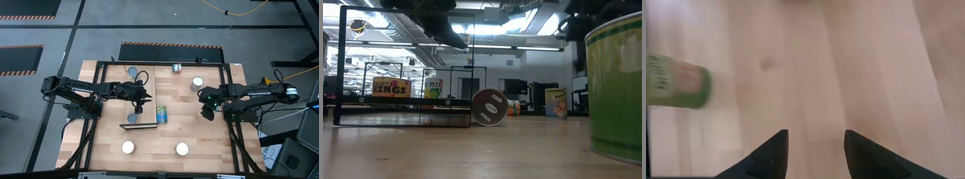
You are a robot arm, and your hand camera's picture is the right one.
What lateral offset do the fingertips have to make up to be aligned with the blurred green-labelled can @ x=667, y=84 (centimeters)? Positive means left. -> 16.7
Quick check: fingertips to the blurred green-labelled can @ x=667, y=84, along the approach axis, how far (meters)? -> 0.118
